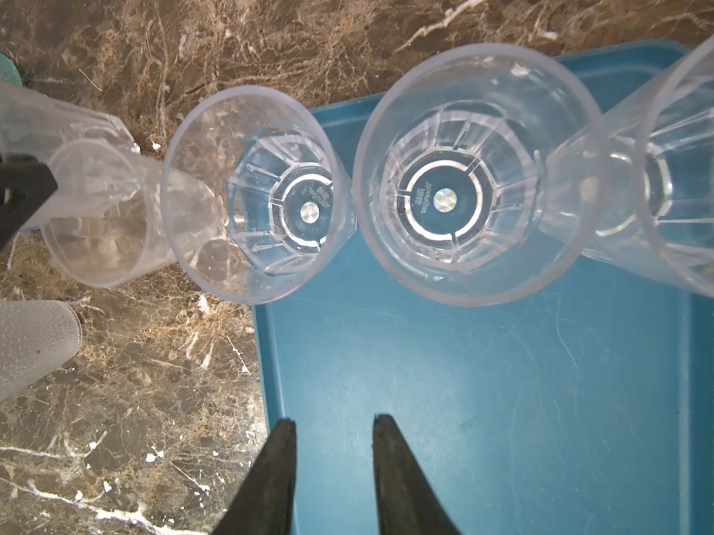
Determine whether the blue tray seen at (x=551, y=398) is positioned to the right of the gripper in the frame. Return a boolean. True
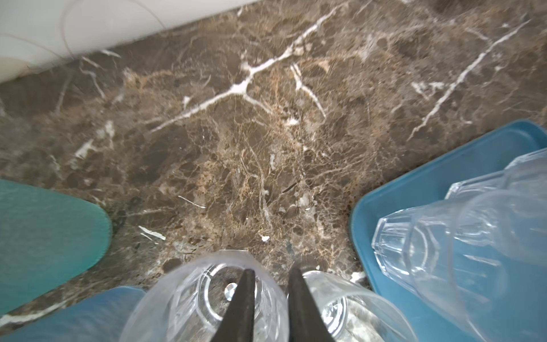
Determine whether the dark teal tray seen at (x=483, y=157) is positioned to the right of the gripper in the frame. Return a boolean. True
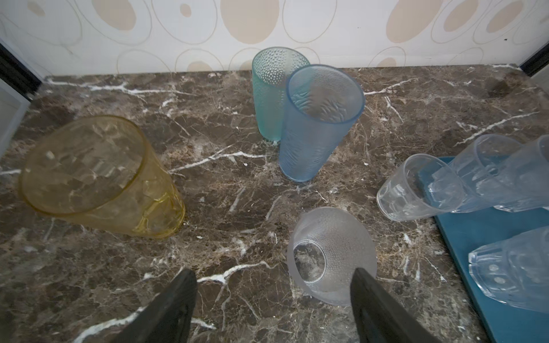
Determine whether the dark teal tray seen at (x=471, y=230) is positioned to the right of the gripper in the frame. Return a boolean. True
